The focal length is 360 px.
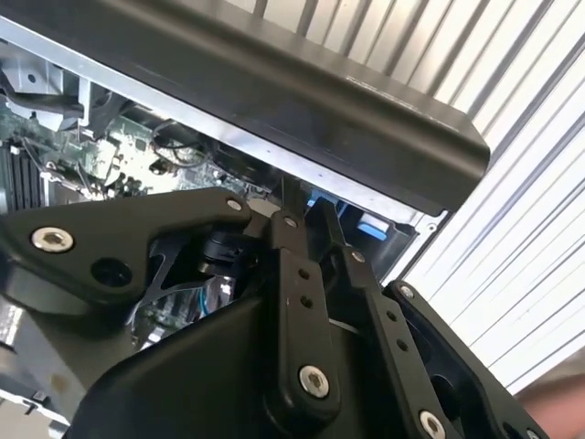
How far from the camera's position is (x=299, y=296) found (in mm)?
85

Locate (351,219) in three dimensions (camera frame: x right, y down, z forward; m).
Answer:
(0.034, 0.001, 0.206)

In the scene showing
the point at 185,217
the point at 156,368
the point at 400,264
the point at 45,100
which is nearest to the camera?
the point at 156,368

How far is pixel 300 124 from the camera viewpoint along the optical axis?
17.0 centimetres

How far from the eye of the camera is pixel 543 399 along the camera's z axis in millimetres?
548

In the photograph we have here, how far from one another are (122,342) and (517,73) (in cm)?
32.6

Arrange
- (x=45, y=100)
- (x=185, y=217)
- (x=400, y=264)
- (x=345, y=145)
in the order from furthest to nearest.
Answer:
1. (x=45, y=100)
2. (x=400, y=264)
3. (x=345, y=145)
4. (x=185, y=217)

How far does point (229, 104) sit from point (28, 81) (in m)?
0.193

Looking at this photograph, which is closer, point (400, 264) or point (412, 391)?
point (412, 391)

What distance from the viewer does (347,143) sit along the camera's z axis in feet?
0.554

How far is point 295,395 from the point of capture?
60 mm

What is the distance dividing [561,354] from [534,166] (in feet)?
0.816

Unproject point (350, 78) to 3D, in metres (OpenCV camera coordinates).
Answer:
(0.028, -0.066, 0.169)

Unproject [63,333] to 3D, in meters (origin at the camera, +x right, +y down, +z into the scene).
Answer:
(-0.041, 0.021, 0.065)

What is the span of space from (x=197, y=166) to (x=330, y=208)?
0.821ft

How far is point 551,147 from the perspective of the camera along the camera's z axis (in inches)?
11.89

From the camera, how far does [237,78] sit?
16.5 centimetres

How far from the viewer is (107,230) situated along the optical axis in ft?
0.256

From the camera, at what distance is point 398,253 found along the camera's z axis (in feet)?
0.682

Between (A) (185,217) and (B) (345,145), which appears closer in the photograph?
(A) (185,217)

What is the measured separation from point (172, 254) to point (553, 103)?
321mm

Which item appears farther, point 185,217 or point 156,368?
point 185,217

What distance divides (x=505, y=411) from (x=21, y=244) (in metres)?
0.106
